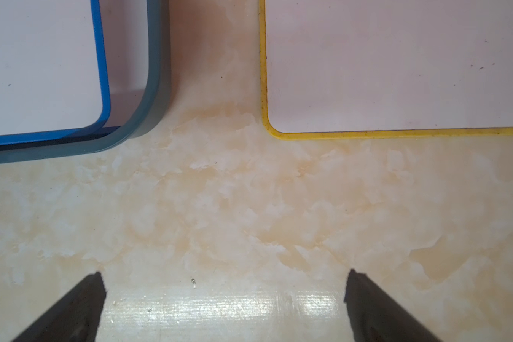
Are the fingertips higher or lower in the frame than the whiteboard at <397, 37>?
The fingertips are lower in the frame.
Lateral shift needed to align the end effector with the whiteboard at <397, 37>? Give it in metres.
Estimate: 0.148 m to the right.
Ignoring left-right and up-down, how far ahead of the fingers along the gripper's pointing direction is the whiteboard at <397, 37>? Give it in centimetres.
Around 17.2 cm to go.
